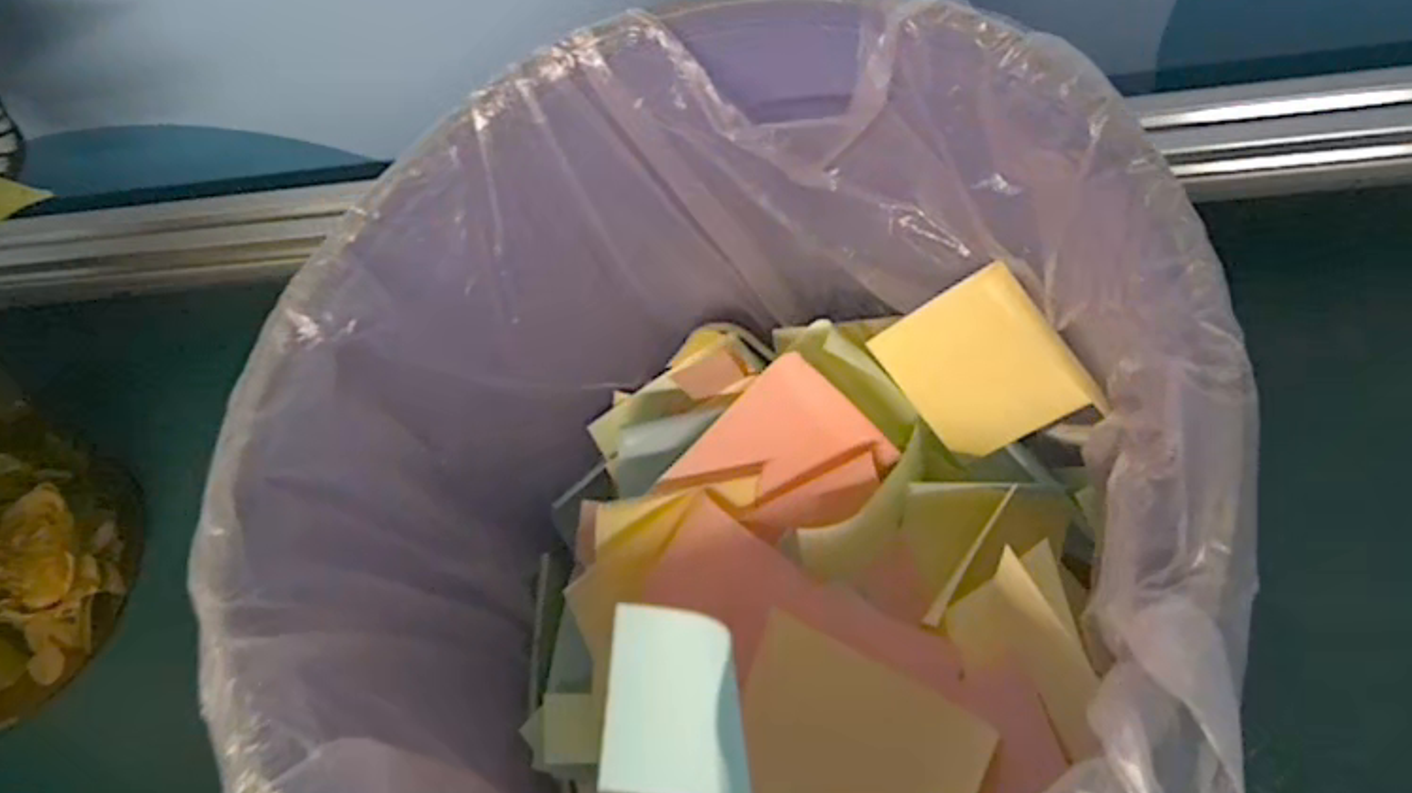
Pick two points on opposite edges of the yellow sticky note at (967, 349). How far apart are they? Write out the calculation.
True size: about 5.1 cm
Edges: (930, 299), (1030, 432)
Apparent size = sqrt((1030 - 930)^2 + (432 - 299)^2) = 166 px
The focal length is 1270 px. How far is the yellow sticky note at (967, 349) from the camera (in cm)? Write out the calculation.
Distance = focal length * true size / apparent size = 1270 * 5.1 / 166 = 39.0 cm
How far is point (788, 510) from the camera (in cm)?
40.9
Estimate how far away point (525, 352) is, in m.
0.414
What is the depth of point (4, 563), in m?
0.598
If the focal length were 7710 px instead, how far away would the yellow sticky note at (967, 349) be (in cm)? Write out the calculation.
Distance = focal length * true size / apparent size = 7710 * 5.1 / 166 = 236.9 cm
